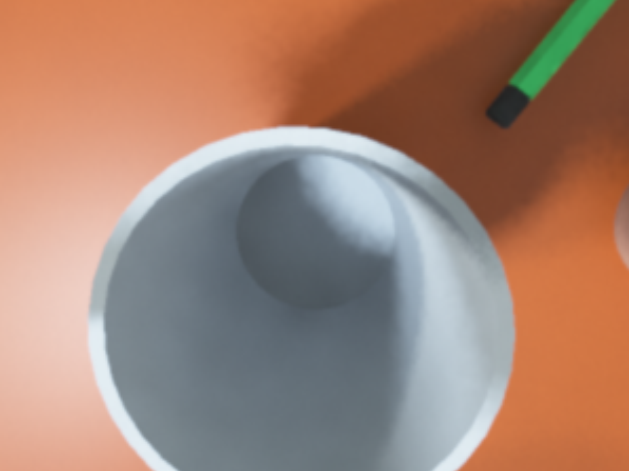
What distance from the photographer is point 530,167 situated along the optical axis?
20.2 cm

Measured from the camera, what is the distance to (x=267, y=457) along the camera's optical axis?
0.14 metres

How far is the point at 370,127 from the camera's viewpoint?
20.1 centimetres

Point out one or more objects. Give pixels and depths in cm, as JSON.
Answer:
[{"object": "cup", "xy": [300, 328], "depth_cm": 19.9}]

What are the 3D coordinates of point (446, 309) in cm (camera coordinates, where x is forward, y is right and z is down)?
(15.1, 3.0, 1.7)

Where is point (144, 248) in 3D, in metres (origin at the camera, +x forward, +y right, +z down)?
(0.132, -0.035, 0.003)

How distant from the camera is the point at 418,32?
194mm

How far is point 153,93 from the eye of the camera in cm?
20.1

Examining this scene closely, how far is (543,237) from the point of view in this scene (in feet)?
0.68

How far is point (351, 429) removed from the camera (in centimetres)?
15.2

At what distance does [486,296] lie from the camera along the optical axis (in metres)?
0.12
